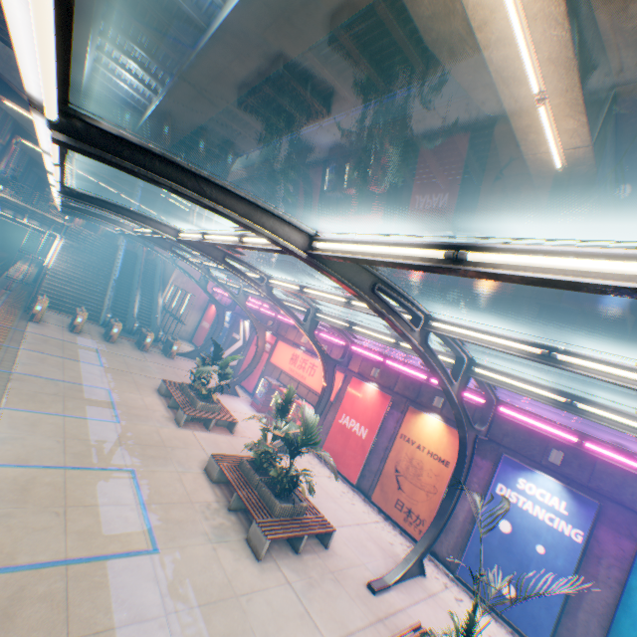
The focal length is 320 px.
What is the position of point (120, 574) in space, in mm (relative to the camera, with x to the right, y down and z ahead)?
(-3765, 4885, 6070)

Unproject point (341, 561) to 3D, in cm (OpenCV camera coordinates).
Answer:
(68, 705, 923)

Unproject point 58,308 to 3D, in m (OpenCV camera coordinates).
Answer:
(-18.64, -0.75, 22.81)

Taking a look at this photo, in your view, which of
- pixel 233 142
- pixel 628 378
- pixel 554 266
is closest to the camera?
pixel 554 266

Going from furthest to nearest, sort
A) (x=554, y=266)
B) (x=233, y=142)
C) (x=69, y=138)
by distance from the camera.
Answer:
1. (x=233, y=142)
2. (x=69, y=138)
3. (x=554, y=266)

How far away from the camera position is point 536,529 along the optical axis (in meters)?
9.73

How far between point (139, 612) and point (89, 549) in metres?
1.68

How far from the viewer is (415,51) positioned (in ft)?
34.3

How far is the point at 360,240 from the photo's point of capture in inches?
158

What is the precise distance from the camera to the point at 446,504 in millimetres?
10453

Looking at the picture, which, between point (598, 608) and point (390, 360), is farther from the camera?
point (390, 360)

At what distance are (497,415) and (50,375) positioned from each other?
56.6ft

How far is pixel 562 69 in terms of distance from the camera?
6.26m

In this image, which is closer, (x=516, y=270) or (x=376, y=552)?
(x=516, y=270)

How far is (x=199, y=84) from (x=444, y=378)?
15.9 metres

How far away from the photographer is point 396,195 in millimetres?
18250

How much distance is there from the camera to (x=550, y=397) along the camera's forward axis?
24.5 ft

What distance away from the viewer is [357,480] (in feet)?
47.4

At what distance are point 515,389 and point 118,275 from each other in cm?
3044

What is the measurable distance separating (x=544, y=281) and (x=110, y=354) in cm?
2107

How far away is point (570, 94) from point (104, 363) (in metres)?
20.3

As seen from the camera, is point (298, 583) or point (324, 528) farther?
point (324, 528)

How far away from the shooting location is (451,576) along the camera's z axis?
10789mm
